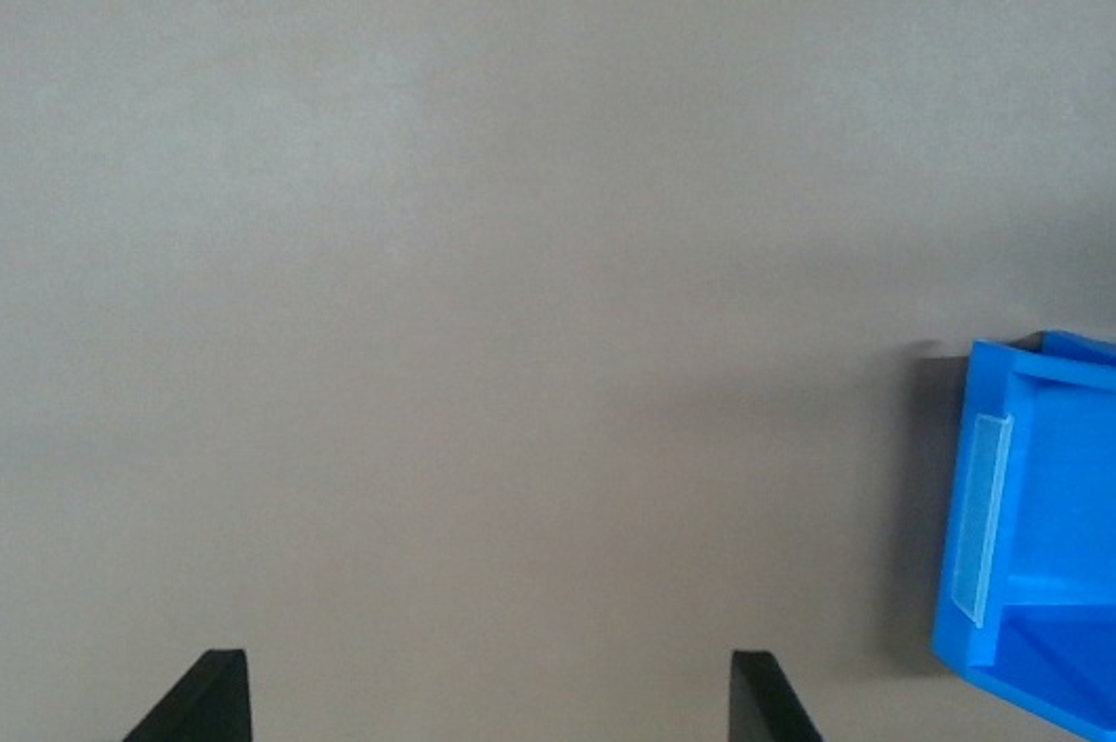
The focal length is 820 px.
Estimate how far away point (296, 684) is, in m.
0.670
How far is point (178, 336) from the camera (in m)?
0.600
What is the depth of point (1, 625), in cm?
66.3
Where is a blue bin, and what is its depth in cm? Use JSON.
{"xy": [1072, 614], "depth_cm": 64.2}
